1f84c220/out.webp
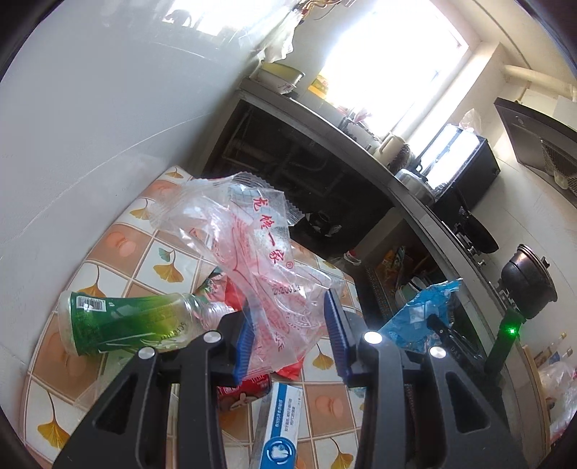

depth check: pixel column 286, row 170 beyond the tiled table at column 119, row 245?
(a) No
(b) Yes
b
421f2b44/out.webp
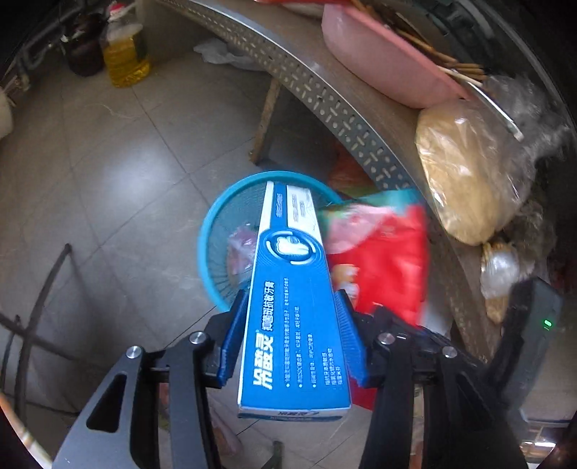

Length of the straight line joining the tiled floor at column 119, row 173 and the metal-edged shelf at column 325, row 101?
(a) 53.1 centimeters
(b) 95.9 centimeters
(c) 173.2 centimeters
a
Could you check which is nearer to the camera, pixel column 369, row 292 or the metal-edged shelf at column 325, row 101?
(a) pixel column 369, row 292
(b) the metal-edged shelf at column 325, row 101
a
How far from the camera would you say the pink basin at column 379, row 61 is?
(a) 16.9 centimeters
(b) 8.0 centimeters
a
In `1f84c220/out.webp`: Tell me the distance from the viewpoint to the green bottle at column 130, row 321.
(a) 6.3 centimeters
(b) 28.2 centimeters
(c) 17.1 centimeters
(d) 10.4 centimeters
c
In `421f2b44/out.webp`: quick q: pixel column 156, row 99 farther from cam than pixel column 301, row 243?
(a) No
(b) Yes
b
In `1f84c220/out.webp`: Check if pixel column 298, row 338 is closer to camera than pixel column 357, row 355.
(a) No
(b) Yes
a
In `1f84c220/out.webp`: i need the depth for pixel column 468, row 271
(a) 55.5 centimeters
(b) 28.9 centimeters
a
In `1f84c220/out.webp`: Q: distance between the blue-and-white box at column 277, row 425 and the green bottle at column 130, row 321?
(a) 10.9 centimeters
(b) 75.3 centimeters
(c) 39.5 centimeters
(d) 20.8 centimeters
d
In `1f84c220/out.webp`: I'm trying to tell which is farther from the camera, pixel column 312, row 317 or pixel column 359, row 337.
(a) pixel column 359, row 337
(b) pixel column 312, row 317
b
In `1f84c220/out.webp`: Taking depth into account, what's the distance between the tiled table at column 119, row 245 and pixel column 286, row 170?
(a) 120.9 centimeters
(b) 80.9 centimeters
a
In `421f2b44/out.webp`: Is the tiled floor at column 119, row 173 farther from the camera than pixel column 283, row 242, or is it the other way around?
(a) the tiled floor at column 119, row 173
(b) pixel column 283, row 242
a
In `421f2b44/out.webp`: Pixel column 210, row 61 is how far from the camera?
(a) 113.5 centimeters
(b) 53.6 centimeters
b
